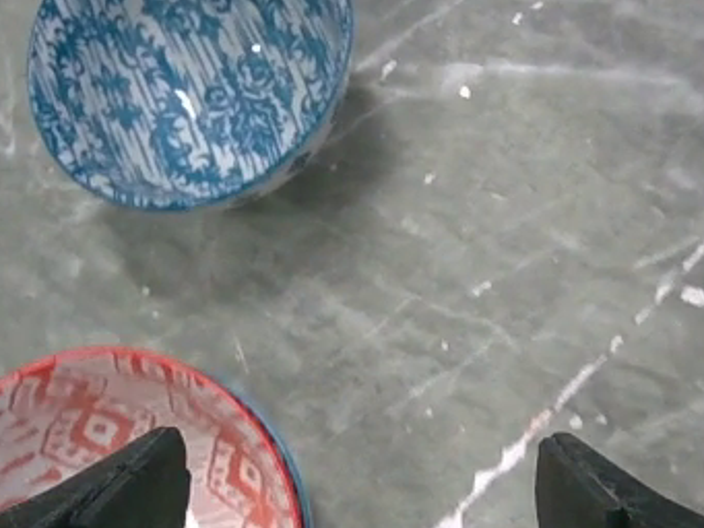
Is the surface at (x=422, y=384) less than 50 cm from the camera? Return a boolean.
True

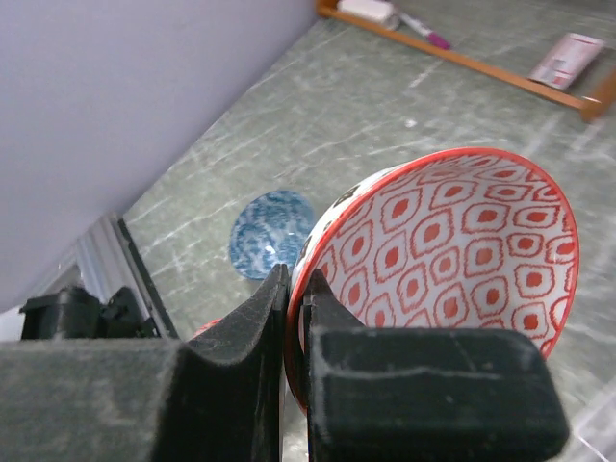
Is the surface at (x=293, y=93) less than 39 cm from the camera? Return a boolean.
False

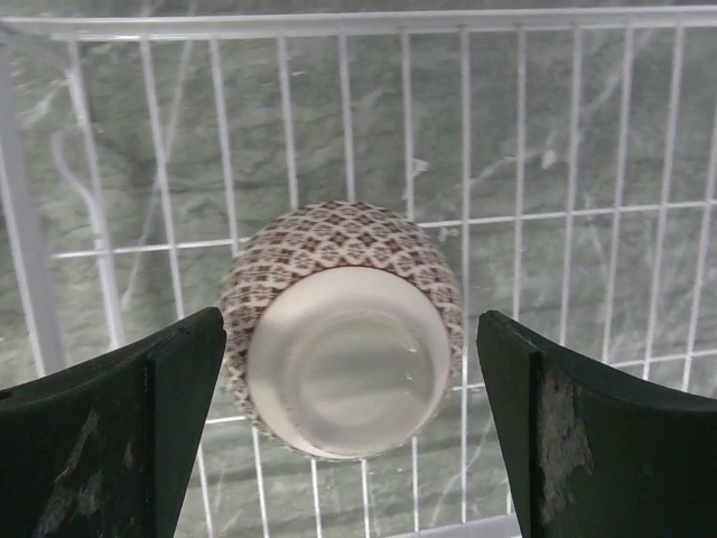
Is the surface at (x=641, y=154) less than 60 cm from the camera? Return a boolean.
True

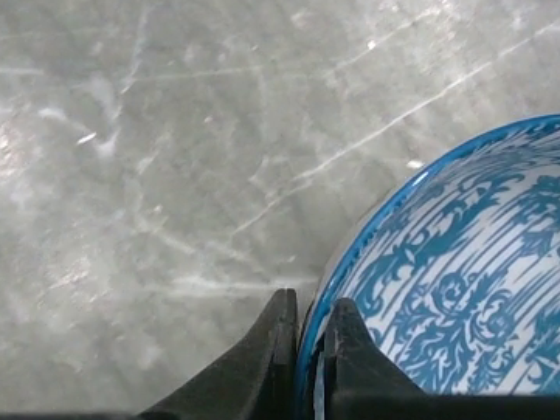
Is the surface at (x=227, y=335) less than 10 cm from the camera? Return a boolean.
False

